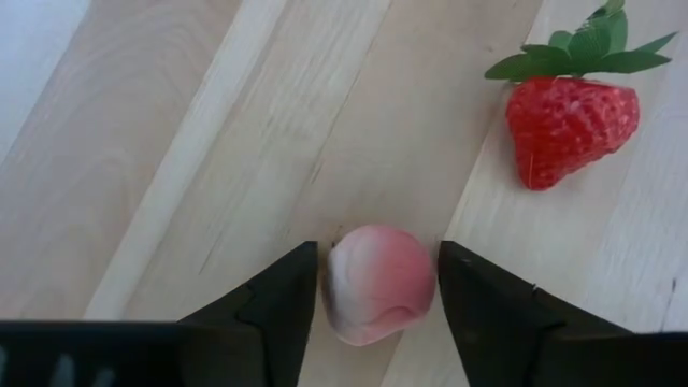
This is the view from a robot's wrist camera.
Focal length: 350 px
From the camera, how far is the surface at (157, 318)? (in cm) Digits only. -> 11.3
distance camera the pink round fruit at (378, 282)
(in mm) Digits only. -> 93
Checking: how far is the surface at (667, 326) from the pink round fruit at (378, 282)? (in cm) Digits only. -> 10.2
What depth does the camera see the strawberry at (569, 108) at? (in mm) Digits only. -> 95
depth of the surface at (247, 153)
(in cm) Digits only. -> 11.8
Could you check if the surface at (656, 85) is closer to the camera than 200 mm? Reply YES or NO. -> YES.
